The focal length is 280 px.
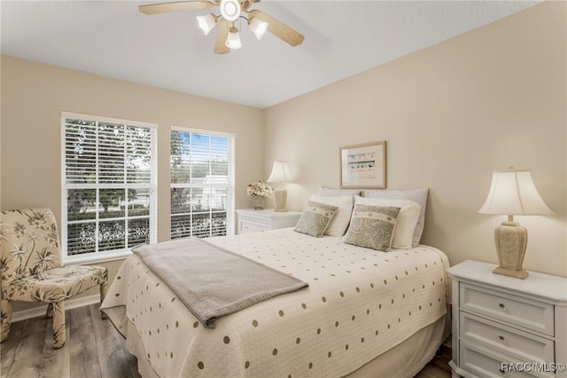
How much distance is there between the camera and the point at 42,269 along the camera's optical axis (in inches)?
101

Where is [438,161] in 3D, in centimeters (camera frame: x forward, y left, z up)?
(239, -134, 23)

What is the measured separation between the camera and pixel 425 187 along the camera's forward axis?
2.48 m

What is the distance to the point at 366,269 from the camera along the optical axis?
1.69 meters

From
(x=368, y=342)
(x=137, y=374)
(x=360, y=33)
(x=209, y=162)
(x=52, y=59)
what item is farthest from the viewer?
(x=209, y=162)

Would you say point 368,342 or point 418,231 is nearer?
point 368,342

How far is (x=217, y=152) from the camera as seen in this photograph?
4129 mm

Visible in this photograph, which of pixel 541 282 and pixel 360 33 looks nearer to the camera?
pixel 541 282

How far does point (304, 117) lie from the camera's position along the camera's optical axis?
374 cm

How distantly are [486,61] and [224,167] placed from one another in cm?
331

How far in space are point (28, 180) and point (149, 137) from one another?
126 cm

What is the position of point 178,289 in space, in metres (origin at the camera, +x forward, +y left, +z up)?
(1.36, 0.52, -0.50)

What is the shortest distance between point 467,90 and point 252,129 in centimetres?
297

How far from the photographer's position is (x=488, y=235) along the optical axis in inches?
82.0

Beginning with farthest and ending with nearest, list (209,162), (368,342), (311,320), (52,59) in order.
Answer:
(209,162)
(52,59)
(368,342)
(311,320)

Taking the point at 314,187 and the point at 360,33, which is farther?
the point at 314,187

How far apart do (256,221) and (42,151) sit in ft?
7.92

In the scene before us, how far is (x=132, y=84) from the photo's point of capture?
10.8 ft

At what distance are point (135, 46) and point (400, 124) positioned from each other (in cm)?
255

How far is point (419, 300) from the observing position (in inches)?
73.4

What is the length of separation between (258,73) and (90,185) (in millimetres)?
2271

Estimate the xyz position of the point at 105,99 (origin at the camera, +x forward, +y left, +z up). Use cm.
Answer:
(314, 203, 102)

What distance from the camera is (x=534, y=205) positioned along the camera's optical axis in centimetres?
168
